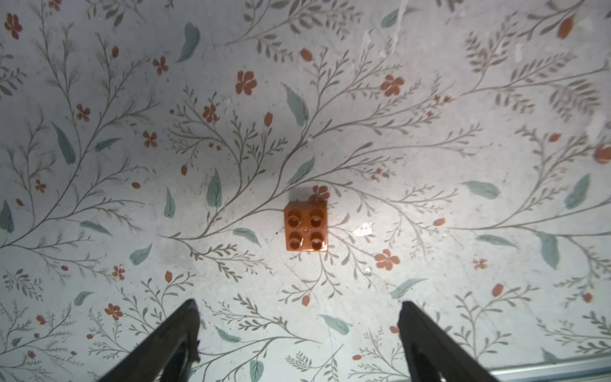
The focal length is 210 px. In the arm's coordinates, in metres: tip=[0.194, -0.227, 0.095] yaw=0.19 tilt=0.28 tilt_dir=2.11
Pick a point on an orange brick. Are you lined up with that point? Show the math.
Orange brick: at (306, 227)
Where the gripper would land: (314, 248)
Gap right in the image ≈ -0.005 m
Gap up in the image ≈ 0.014 m
Image right, in the arm's axes = (cos(yaw), sin(yaw)) = (cos(0.19), sin(0.19)) = (0.982, 0.189)
Image up, in the arm's axes = (-sin(yaw), cos(yaw)) = (-0.189, 0.982)
Move = gap right × image right + gap up × image up = -0.005 × (0.982, 0.189) + 0.014 × (-0.189, 0.982) = (-0.008, 0.013) m
Goal = tip + move = (0.194, -0.227) + (-0.008, 0.013) = (0.186, -0.214) m
Length of the move = √((-0.008)² + 0.013²) = 0.015 m
Lined up (within 0.02 m)? 0.015 < 0.02, so yes
